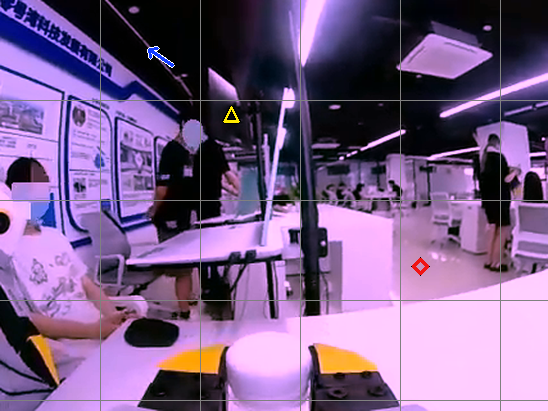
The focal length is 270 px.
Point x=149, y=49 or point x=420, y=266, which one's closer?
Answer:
point x=149, y=49
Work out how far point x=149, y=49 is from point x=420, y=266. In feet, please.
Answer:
13.8 ft
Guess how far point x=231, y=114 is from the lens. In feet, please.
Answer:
4.6 ft
